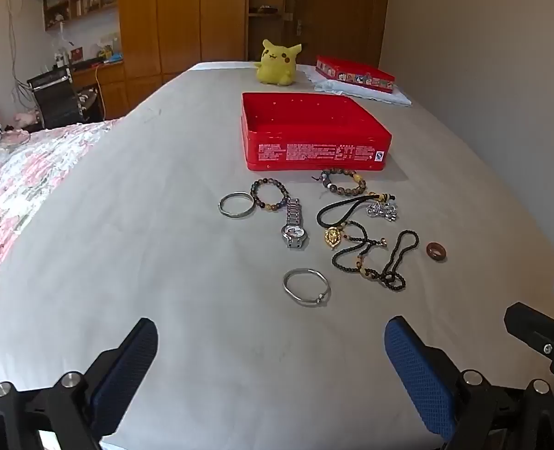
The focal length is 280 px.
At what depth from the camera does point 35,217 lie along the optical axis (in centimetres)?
34.0

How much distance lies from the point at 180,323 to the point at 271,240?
14.3 cm

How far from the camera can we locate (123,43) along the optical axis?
5.936 ft

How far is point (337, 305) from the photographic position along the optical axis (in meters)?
0.269

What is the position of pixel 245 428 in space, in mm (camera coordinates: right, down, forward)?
(-24, 159, 179)

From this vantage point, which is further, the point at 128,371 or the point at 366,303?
the point at 366,303

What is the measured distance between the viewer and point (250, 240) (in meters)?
0.329

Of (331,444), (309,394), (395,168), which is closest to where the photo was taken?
(331,444)

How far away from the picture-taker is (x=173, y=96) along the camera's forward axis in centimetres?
75.0

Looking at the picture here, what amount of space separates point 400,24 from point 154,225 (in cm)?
269.0

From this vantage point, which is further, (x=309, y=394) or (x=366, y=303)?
(x=366, y=303)

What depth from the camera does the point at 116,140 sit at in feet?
1.741

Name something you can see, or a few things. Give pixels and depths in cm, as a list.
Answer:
- bed (178, 247): 31.4 cm

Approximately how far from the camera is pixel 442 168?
51.9cm

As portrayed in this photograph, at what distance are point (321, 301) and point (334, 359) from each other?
63mm

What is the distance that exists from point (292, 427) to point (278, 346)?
7.5cm

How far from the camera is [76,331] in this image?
21.9 centimetres

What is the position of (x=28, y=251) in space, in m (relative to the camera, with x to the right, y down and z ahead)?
(-0.358, 0.033, 0.287)
